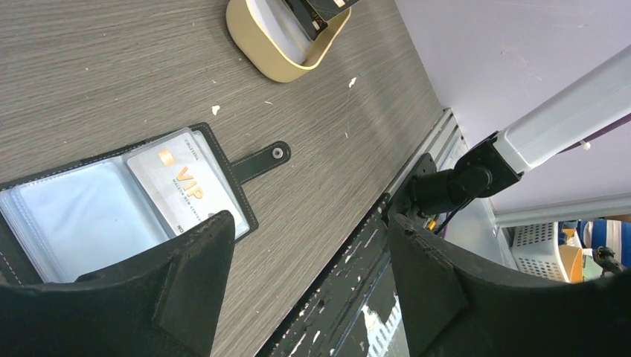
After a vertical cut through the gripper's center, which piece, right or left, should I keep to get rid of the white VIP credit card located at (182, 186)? right
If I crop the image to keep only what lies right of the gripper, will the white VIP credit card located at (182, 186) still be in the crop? no
